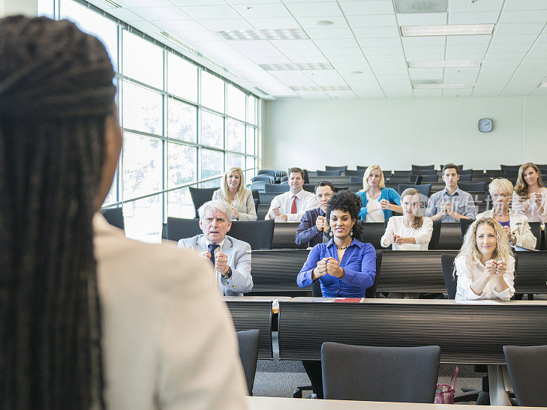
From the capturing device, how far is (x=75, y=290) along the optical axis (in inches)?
20.2

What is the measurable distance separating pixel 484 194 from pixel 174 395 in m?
7.38

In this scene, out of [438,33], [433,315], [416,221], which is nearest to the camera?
[433,315]

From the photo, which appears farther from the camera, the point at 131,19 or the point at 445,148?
the point at 445,148

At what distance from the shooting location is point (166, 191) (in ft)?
31.5

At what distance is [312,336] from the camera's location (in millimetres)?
2719

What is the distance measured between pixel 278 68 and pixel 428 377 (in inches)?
404

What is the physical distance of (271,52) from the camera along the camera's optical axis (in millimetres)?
10235

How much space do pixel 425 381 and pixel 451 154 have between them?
1474 centimetres

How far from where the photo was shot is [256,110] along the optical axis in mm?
15949

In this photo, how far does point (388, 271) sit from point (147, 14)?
5.49 meters

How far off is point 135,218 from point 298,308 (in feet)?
20.2

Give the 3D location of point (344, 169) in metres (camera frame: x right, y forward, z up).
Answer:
(1.69, 13.86, 0.86)

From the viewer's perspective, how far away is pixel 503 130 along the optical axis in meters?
15.8

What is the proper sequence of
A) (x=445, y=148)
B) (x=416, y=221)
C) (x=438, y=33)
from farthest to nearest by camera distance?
(x=445, y=148), (x=438, y=33), (x=416, y=221)

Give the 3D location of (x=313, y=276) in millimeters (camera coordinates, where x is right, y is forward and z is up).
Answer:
(248, 3614, -444)

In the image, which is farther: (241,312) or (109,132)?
(241,312)

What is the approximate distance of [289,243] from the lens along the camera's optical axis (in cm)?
569

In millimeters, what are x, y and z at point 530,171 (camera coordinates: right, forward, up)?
(2768, 6215, 363)

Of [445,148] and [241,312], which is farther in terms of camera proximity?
[445,148]

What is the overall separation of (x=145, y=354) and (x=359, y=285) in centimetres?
316

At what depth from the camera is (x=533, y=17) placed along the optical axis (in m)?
7.84

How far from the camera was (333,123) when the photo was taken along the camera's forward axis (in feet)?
53.9
